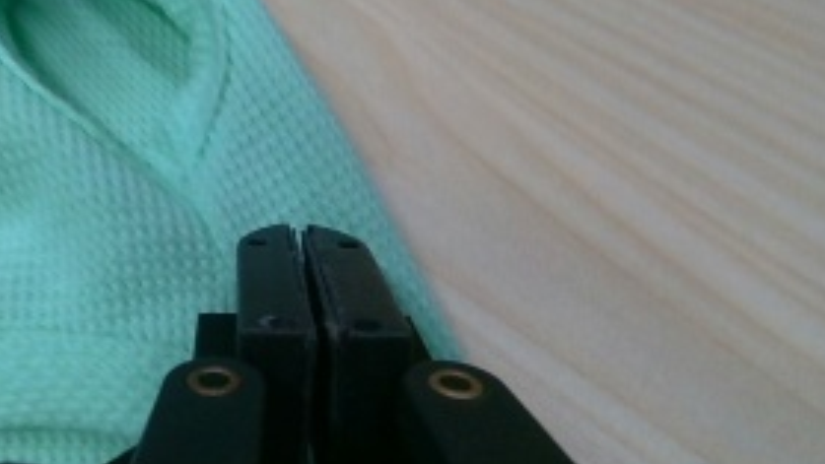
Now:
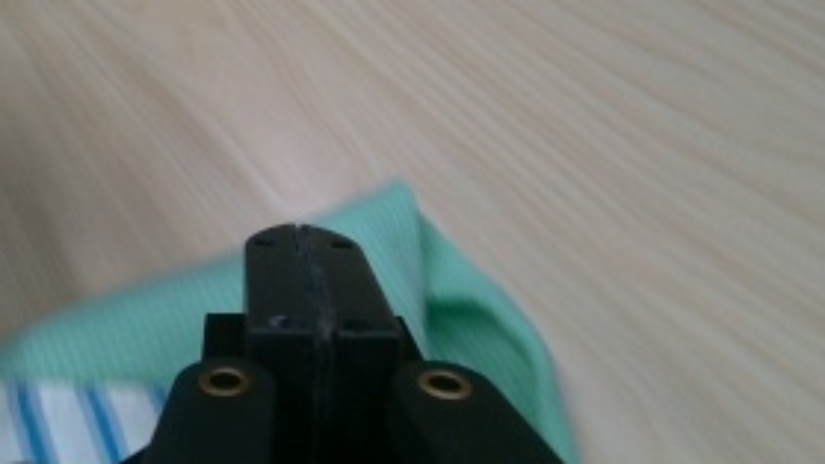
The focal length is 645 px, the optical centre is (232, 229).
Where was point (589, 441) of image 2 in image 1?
[335, 81]
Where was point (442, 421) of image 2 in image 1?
on the gripper
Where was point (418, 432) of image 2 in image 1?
on the gripper
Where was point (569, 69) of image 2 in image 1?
out of view
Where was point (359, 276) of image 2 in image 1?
on the gripper
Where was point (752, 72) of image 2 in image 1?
out of view
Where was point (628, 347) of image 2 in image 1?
out of view
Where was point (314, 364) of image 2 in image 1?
on the gripper
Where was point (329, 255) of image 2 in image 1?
on the gripper
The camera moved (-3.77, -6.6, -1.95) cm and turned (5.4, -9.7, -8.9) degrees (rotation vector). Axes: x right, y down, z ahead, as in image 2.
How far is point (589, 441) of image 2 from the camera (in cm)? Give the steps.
In image 1: (335, 81)
Lens distortion: small
With the camera's turn undone = (335, 81) rotated by (-5.4, 9.7, 8.9) degrees = (466, 165)
Disparity in y = 165 − 441 = -276 px
Pixels from centre = 165 − 229 = -64 px
Depth = (focal length × move down − pixels from centre × move ahead) / disparity = (645 × (-6.6) − (-64) × (-1.95)) / (-276) = (-4257 − 124.8) / (-276) = -4381.8 / (-276) = 15.9 cm
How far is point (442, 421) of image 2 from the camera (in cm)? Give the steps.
In image 1: it moves with the camera, so can't triangulate
Depth ≈ 6.1 cm
